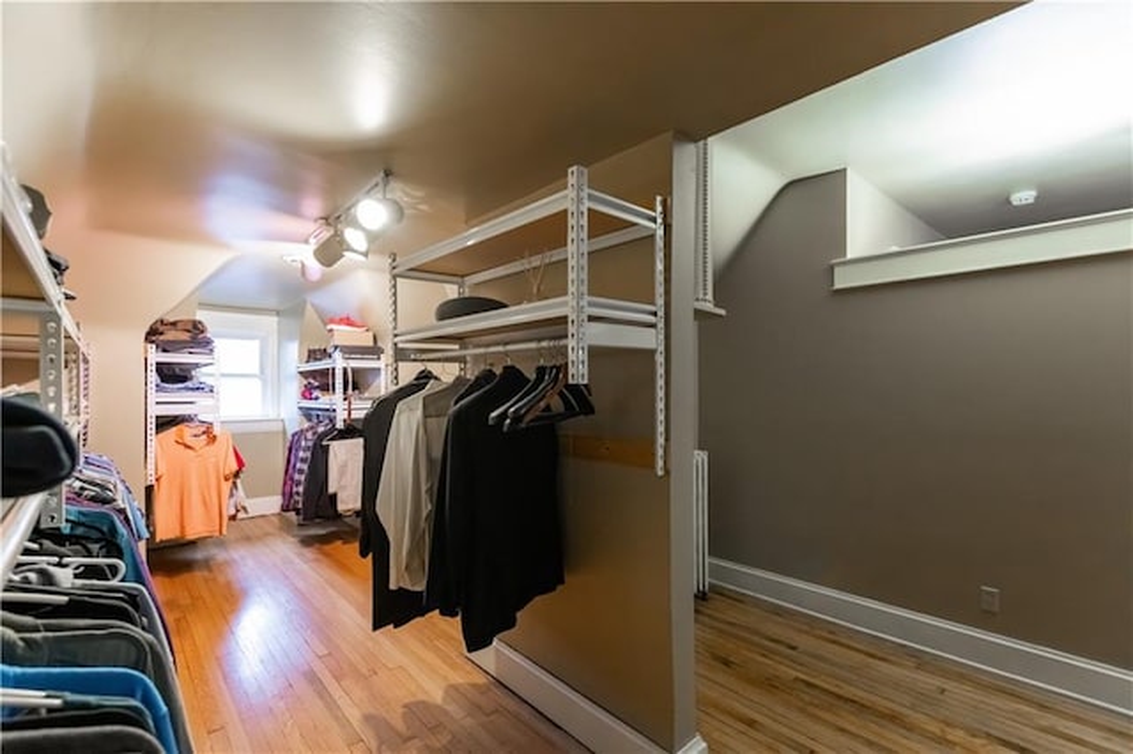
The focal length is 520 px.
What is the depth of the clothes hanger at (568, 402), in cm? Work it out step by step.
Edges: (525, 422), (595, 407)
Real size ≈ 24.6 cm
Size in pixels = √((595 - 525)² + (422 - 407)²) = 72 px
Depth = focal length · real size / size in pixels = 520 · 24.6 / 72 = 177.7 cm
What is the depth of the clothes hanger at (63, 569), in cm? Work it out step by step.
Edges: (13, 569), (126, 572)
Real size ≈ 27.2 cm
Size in pixels = √((126 - 13)² + (572 - 569)²) = 113 px
Depth = focal length · real size / size in pixels = 520 · 27.2 / 113 = 125.2 cm
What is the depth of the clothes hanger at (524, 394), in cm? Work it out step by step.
Edges: (547, 366), (490, 425)
Real size ≈ 27.0 cm
Size in pixels = √((547 - 490)² + (425 - 366)²) = 82 px
Depth = focal length · real size / size in pixels = 520 · 27.0 / 82 = 171.2 cm
